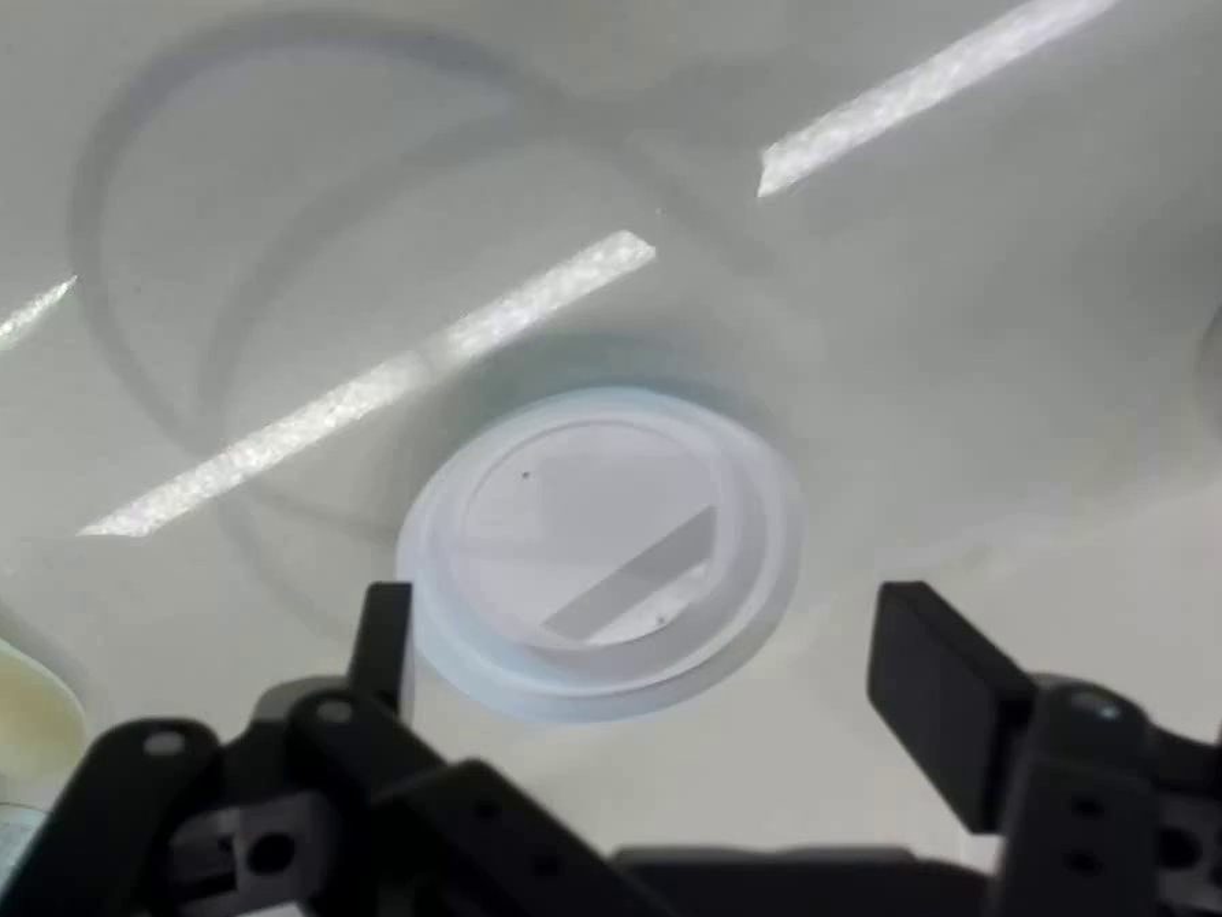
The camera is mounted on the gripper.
Prompt: Do you know how wide the lid at (601, 538) is? Answer in inches. Leave out the unit.
Response: 3.9

Prompt: What depth would a depth sensor at the camera report for the lid at (601, 538)? Answer in inches. Leave out the unit.
Response: 9.6

